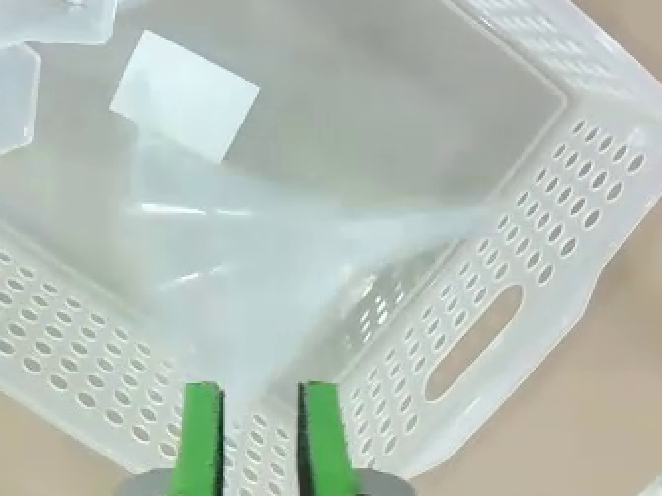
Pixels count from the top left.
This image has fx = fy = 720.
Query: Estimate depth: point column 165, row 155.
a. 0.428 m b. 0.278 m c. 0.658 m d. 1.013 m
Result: b
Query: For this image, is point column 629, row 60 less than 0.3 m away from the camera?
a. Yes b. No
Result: a
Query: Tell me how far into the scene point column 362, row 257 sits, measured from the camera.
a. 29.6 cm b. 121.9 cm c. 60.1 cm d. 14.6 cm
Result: a
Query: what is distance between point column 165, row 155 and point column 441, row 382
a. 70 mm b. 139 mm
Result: b
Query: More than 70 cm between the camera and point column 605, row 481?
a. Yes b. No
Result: b
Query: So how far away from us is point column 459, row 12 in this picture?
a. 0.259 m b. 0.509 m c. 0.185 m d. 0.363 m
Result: a
